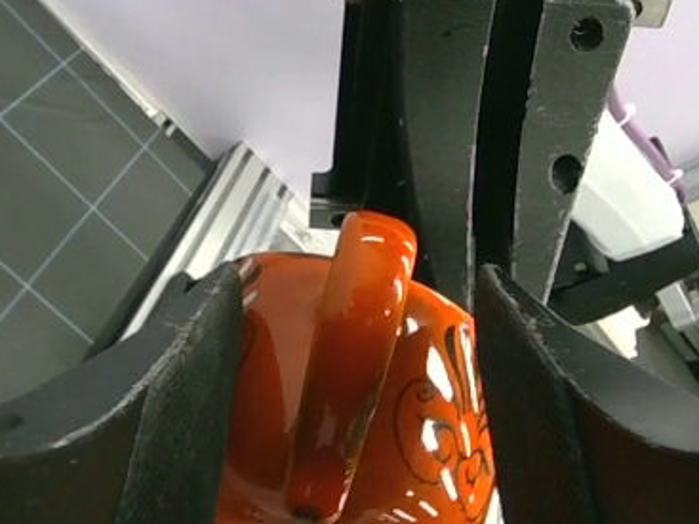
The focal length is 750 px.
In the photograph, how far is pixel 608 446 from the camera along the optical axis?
0.065 metres

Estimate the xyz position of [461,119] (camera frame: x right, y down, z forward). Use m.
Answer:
(0.026, -0.033, 0.170)

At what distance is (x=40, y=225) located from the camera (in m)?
0.624

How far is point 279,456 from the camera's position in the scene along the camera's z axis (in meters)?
0.140

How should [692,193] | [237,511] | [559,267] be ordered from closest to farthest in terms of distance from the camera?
[237,511] → [559,267] → [692,193]

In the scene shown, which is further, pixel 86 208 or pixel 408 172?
pixel 86 208

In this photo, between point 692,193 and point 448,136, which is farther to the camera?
point 692,193

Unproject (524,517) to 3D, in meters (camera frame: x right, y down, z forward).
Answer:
(0.022, 0.032, 0.098)

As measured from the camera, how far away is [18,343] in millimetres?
574

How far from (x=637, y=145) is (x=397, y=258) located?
13.29 inches

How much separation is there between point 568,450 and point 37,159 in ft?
2.124

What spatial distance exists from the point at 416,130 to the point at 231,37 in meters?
0.651

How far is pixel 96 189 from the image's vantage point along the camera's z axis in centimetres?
68.2

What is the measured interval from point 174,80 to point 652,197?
559 mm

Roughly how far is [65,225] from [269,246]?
0.243 meters

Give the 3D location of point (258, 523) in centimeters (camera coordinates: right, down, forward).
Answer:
(-1.7, 4.9, 14.6)

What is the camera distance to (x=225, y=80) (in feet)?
2.660

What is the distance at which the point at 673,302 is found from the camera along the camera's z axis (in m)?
0.904

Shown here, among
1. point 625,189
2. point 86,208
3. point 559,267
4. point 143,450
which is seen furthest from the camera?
point 86,208

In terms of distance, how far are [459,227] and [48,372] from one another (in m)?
0.492

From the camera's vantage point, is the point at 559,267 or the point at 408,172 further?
the point at 559,267

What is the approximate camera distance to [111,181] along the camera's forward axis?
2.292 feet

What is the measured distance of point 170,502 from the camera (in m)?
0.091
